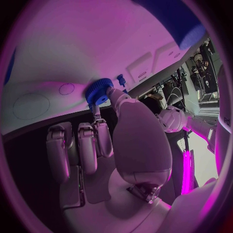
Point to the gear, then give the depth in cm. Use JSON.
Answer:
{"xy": [99, 91], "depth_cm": 11.7}

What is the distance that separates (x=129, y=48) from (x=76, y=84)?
0.265 feet

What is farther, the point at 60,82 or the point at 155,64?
the point at 155,64

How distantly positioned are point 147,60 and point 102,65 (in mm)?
86

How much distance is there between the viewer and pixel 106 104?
29.7 cm

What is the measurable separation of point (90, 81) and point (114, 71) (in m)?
0.045

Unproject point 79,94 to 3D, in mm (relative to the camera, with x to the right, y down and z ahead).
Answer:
(-65, -32, 108)

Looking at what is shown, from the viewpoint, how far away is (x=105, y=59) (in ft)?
0.221

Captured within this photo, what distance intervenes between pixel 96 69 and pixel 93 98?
56 millimetres

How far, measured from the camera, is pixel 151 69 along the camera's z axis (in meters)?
0.149

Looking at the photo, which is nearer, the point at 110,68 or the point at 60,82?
the point at 60,82

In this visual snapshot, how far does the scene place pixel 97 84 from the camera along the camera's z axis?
10.6cm

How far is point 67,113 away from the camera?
141 mm

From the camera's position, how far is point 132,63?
0.101 meters

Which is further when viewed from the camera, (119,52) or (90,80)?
(90,80)

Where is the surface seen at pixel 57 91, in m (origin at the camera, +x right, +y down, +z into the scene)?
(-0.077, -0.027, 0.065)

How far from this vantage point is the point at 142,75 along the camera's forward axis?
0.508 feet

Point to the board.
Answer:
(73, 43)

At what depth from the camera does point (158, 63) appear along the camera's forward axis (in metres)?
0.121

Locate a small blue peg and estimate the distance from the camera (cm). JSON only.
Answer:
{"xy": [119, 78], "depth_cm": 12.6}
